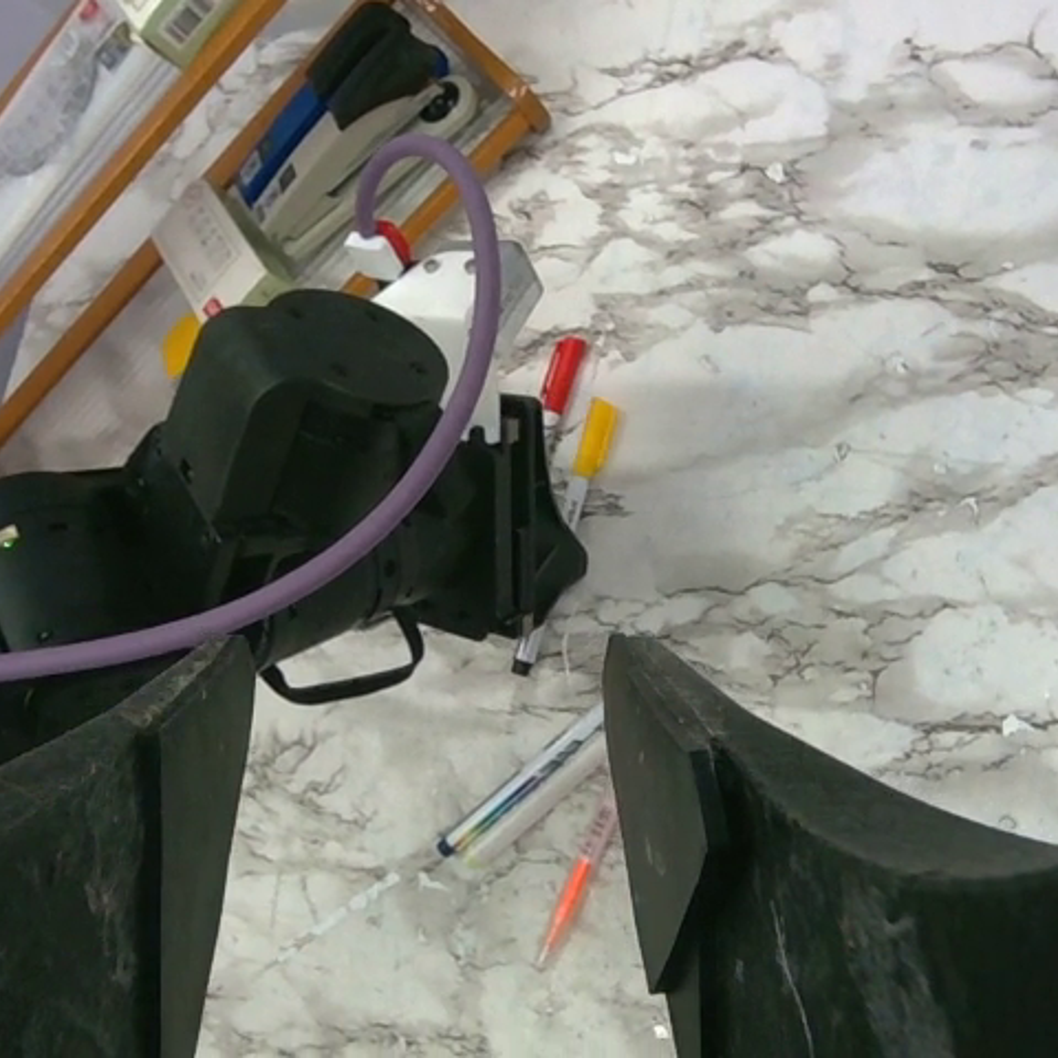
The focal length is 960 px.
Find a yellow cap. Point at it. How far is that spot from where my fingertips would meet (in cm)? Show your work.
Where the fingertips would meet: at (430, 653), depth ≈ 14.9 cm
Yellow cap: at (600, 419), depth ≈ 48.2 cm
Forward = object depth - fingertip depth = 48.2 - 14.9 = 33.3 cm
Right of the fingertips ≈ 7.0 cm
Down from the fingertips ≈ -7.7 cm
Straight-line distance = √(forward² + right² + down²) = √(33.3² + 7.0² + (-7.7)²) = 34.9 cm
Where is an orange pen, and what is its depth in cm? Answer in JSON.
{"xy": [587, 871], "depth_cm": 43.6}
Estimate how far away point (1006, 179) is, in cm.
41.9
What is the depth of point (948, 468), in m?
0.403
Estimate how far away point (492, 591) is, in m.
0.381
